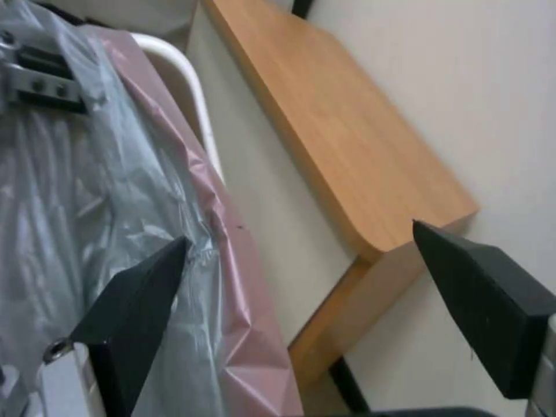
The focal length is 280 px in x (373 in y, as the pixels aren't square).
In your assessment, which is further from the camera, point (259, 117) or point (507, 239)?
point (507, 239)

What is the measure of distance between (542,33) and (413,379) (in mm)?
477

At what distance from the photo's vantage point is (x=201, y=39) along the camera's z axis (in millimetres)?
405

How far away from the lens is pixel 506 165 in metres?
0.419

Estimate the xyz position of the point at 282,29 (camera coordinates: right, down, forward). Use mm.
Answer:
(6, -209, 434)

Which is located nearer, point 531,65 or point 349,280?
point 349,280

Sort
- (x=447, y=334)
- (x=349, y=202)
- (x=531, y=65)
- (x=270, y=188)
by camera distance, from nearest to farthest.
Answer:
(x=349, y=202) < (x=270, y=188) < (x=531, y=65) < (x=447, y=334)

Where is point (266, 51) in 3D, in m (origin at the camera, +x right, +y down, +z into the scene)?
(-0.015, -0.147, 0.348)

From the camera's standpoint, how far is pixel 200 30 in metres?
0.403

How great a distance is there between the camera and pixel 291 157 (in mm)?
289

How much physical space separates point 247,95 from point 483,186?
384mm

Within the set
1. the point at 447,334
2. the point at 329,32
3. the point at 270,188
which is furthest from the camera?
the point at 329,32

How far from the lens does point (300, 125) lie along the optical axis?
11.15 inches

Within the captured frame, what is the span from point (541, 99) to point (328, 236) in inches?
14.40

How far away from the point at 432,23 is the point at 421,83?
74mm

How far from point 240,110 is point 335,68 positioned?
0.196 metres

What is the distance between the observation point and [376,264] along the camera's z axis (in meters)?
0.239

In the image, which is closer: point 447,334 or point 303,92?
point 303,92

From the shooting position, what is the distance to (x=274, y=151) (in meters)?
0.307

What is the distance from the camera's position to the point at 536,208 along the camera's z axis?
39.8 centimetres

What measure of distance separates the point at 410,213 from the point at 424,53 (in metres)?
0.307

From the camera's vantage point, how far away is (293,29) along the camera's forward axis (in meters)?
0.461

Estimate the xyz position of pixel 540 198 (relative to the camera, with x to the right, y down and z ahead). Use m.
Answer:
(0.371, -0.012, 0.394)
